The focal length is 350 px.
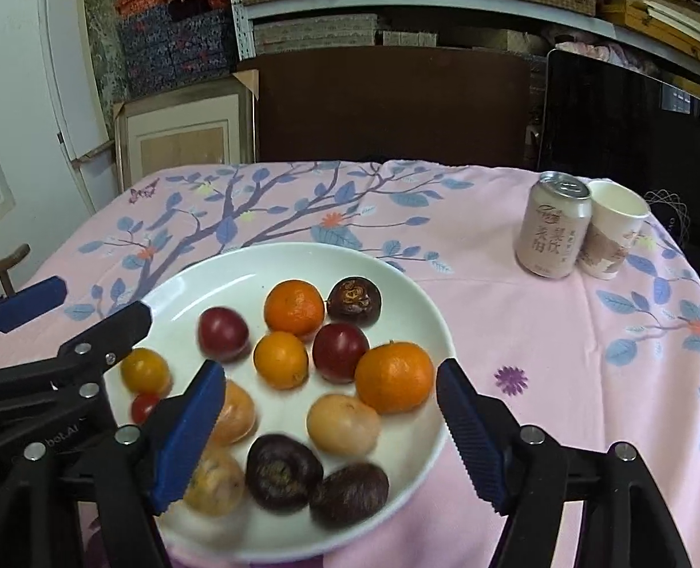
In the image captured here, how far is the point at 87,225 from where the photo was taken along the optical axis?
0.434 m

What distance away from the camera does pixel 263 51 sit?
940 mm

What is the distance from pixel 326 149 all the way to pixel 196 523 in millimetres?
1039

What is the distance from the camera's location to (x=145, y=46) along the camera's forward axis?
38.62 inches

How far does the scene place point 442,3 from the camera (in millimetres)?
723

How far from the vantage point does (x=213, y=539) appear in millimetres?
138

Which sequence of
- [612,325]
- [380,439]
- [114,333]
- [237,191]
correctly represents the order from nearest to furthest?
[114,333] → [380,439] → [612,325] → [237,191]

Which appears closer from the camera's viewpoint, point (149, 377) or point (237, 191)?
point (149, 377)

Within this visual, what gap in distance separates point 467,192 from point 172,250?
1.205 feet

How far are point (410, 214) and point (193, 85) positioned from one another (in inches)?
40.41

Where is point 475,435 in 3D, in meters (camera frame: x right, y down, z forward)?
(0.035, 0.041, 0.086)

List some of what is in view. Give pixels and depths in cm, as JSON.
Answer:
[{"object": "plate", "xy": [421, 317], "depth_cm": 24.5}, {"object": "pink floral tabletop", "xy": [587, 397], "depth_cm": 21.0}, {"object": "drink can", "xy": [553, 226], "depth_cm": 27.2}]

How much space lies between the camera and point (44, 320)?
28.1 centimetres

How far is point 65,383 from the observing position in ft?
0.284

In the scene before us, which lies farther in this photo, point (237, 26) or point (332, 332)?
point (237, 26)

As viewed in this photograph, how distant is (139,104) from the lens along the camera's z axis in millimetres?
1022

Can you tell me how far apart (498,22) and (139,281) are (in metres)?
1.141

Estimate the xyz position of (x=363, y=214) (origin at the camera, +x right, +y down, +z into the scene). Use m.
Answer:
(0.015, -0.078, 0.395)
